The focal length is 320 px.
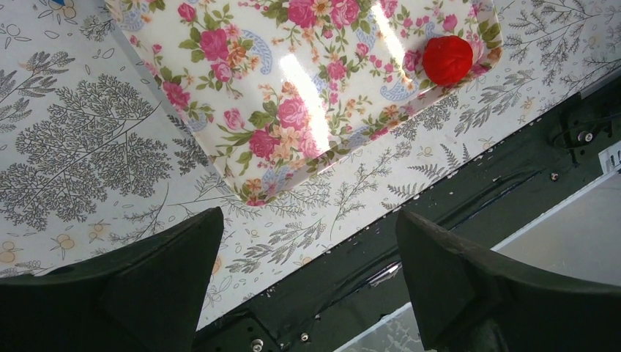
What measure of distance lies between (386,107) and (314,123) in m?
0.074

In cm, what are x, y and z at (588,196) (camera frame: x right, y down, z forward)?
(35.5, 2.2, 40.0)

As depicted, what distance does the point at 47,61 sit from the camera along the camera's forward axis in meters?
0.241

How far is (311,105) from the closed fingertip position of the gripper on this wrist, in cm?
16.6

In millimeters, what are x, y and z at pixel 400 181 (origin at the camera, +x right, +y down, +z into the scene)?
(95, 2, 338)

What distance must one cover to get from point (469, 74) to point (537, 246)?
0.253 m

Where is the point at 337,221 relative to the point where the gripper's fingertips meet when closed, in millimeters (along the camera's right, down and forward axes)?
(30, 25, 184)

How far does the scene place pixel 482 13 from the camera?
0.302 meters

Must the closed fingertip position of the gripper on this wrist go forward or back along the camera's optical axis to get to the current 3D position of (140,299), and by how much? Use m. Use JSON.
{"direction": "back", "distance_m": 0.068}

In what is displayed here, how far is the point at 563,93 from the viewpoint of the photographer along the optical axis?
1.158 ft

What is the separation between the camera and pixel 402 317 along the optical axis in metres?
0.386

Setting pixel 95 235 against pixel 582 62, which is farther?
pixel 582 62

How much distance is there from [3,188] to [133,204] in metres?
0.098

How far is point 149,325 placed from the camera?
0.087 metres

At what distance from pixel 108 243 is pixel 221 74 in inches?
7.37

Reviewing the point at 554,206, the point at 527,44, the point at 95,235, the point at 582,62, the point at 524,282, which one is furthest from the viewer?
the point at 554,206

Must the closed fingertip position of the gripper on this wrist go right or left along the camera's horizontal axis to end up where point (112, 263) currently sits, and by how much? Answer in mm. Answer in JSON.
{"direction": "left", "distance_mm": 50}

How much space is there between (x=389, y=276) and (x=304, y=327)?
0.114 meters

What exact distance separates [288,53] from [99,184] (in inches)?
7.93

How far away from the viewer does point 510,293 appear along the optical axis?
64 millimetres

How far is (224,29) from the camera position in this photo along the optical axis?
260 millimetres

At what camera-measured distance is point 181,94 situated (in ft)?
0.859

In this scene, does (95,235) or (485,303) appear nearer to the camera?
(485,303)

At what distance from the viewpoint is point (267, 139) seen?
29.2 centimetres

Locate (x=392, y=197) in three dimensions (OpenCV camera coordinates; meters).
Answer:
(0.087, 0.020, 0.341)

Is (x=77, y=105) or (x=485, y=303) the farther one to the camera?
(x=77, y=105)

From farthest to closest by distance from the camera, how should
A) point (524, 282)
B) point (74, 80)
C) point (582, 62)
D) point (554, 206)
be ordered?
point (554, 206) → point (582, 62) → point (74, 80) → point (524, 282)
